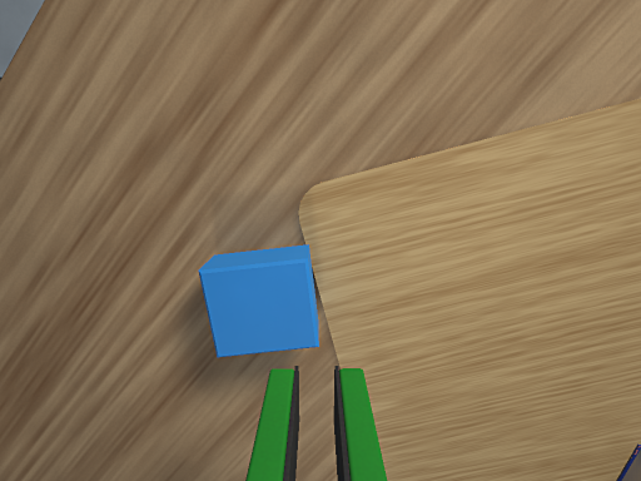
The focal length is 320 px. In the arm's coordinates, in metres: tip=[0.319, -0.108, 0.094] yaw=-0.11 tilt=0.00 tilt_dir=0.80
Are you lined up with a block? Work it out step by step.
Block: pixel (261, 301)
Where the gripper would land: (316, 279)
Offset right in the picture ≈ -0.023 m
Offset up in the picture ≈ -0.001 m
Picture right, in the arm's axes = (cos(yaw), sin(yaw)) = (cos(-0.11), sin(-0.11)) = (0.994, -0.110)
Picture up, in the arm's axes = (-sin(yaw), cos(yaw)) = (0.110, 0.994)
Move = offset right × picture right + offset up × picture up = -0.023 × (0.994, -0.110) + (-0.001) × (0.110, 0.994) = (-0.023, 0.002) m
Goal = tip + move = (0.319, -0.108) + (-0.023, 0.002) = (0.296, -0.106) m
Length of the move = √((-0.023)² + 0.002²) = 0.023 m
Lined up (within 0.02 m)? 0.023 ≥ 0.02, so no
